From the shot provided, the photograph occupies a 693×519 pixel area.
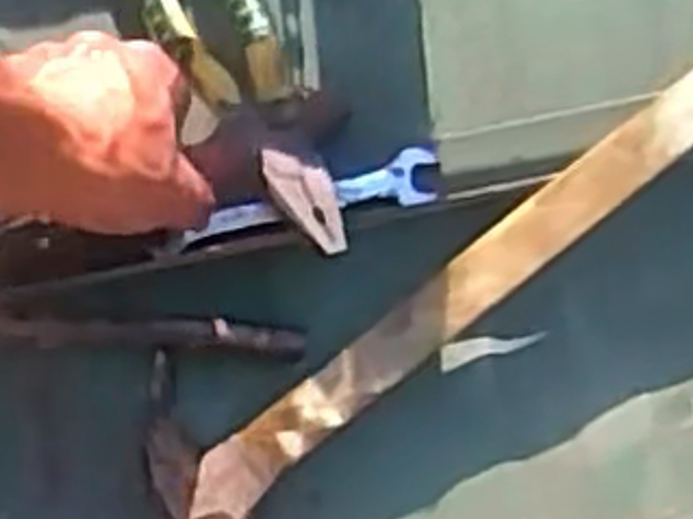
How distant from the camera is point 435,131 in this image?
2.199ft

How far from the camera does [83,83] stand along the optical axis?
21.34 inches

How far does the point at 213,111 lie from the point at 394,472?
0.19m

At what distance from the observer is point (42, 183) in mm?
517

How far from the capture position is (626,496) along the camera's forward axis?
65.9cm

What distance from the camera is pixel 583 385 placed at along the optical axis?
668 mm

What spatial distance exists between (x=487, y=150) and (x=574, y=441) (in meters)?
0.14

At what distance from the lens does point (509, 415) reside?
664 millimetres

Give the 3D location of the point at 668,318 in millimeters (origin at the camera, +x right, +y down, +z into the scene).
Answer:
(154, 28, 676)

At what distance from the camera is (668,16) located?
2.264 feet

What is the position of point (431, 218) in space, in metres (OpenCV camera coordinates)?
(0.039, -0.019, 0.652)

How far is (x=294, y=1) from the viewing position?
0.68 meters

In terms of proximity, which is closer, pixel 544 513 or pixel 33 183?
pixel 33 183

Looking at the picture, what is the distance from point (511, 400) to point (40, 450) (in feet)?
0.74

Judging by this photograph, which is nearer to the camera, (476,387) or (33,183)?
(33,183)

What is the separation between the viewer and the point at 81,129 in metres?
0.51

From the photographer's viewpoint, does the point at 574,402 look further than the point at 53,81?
Yes

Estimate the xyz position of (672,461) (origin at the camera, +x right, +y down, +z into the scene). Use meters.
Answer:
(0.154, 0.096, 0.663)

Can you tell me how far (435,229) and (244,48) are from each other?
0.12 metres

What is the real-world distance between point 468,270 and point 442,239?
0.03 meters

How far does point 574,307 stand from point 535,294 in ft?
0.07
